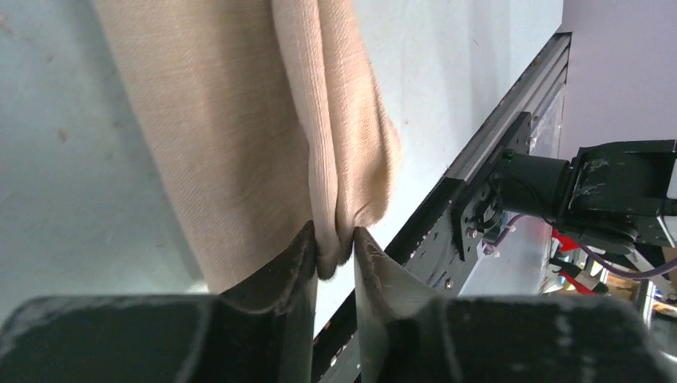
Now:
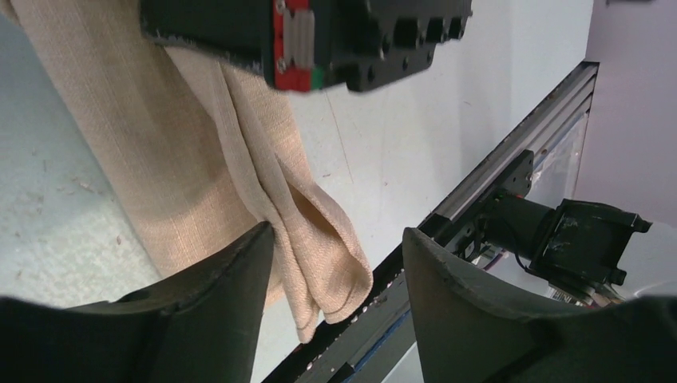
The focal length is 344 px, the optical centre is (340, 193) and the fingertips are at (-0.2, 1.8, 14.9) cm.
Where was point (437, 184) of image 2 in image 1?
[453, 135]
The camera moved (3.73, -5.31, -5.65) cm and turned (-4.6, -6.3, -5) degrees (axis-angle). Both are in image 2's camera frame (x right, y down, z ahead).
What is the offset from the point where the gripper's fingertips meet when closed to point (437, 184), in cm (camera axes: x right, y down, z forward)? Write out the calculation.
Same point in image 1: (453, 135)
Lens distortion: small
Corrected for the turn = (453, 135) rotated by (4.6, 6.3, 5) degrees = (505, 115)
Shift in y = 115 - 184 = -69 px
Pixels from centre = 115 - 193 = -78 px
Depth = (focal length × move down - pixels from centre × move ahead) / shift = (344 × (-5.31) - (-78) × (-5.65)) / (-69) = (-1826.64 - 440.7) / (-69) = -2267.34 / (-69) = 32.9 cm
Right of the camera = (x - centre x) × depth / focal length = (437 - 340) × 32.9 / 344 = 9.3 cm
Down from the camera = (y - centre y) × depth / focal length = (184 - 193) × 32.9 / 344 = -0.9 cm
Offset = (right, down, depth) - fingertips = (9.3, -0.9, 32.9) - (-0.2, 1.8, 14.9) = (9.5, -2.7, 18.0) cm
Between the fingers? no
